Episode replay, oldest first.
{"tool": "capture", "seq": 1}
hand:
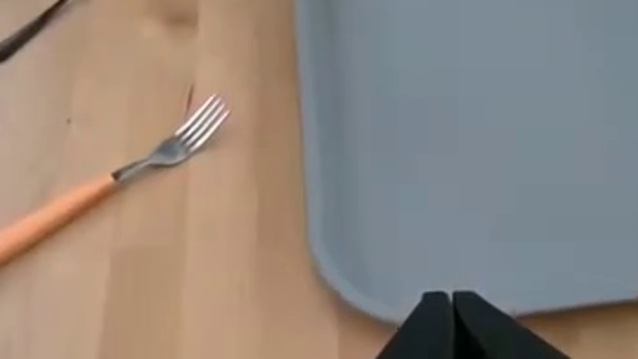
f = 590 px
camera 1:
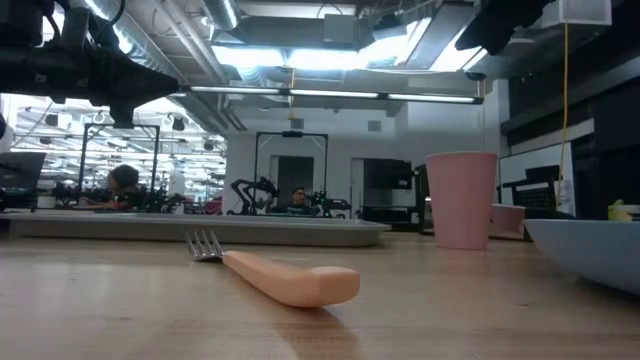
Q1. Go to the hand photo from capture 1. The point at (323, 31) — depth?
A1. 19.0 in

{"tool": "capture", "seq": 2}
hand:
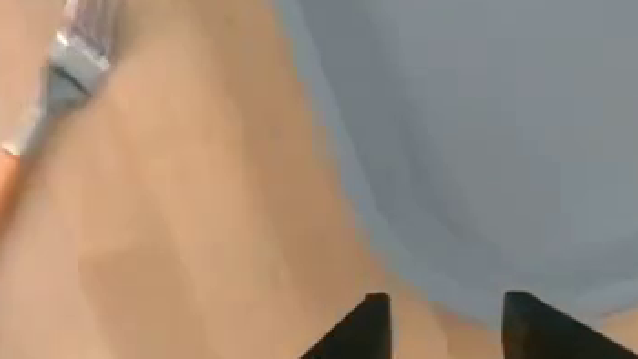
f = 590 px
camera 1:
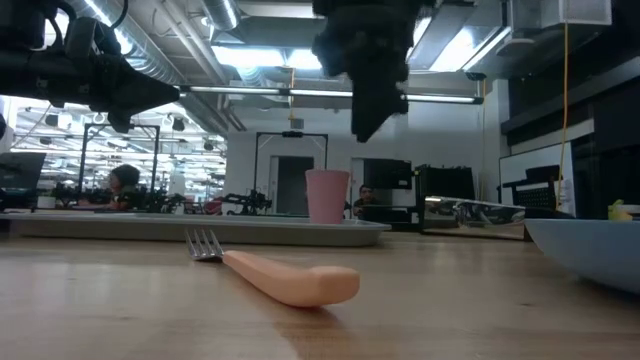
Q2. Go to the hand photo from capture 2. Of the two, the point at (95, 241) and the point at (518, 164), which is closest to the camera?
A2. the point at (518, 164)

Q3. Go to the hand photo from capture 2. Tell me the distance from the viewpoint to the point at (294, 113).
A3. 9.5 in

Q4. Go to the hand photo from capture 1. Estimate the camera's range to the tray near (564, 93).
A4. 17.2 in

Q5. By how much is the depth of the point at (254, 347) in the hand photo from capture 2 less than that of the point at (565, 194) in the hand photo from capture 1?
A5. 5.6 in

